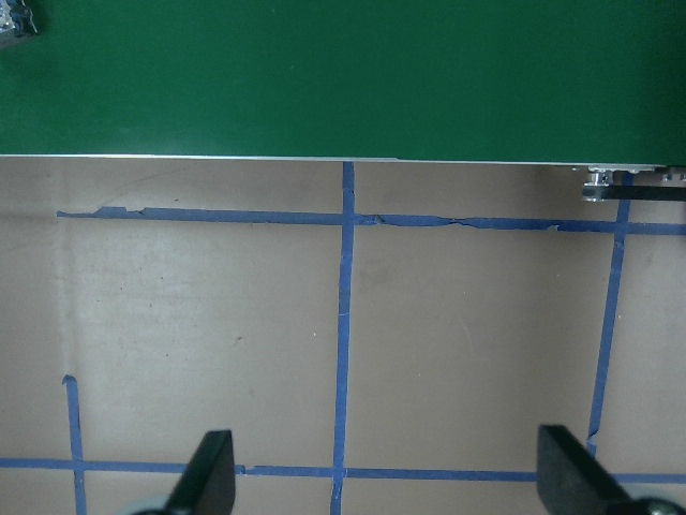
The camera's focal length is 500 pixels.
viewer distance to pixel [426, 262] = 17.1in
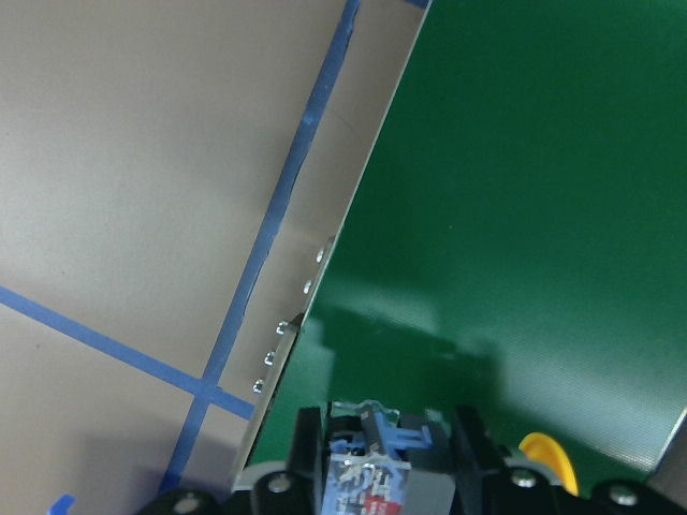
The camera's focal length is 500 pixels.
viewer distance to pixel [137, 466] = 11.5in
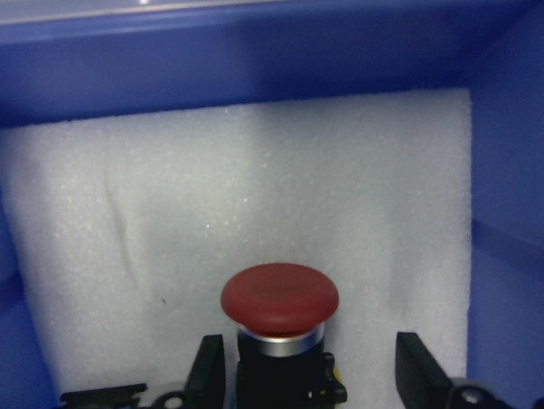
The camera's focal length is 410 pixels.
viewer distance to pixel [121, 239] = 6.0in
